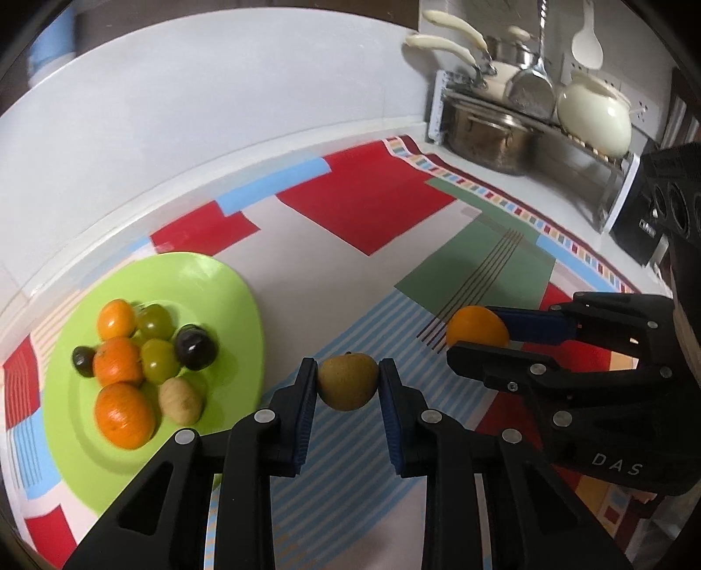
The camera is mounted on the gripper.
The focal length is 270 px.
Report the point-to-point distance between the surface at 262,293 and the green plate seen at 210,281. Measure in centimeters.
4.2
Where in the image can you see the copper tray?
not in this picture
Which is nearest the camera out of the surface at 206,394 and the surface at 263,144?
surface at 206,394
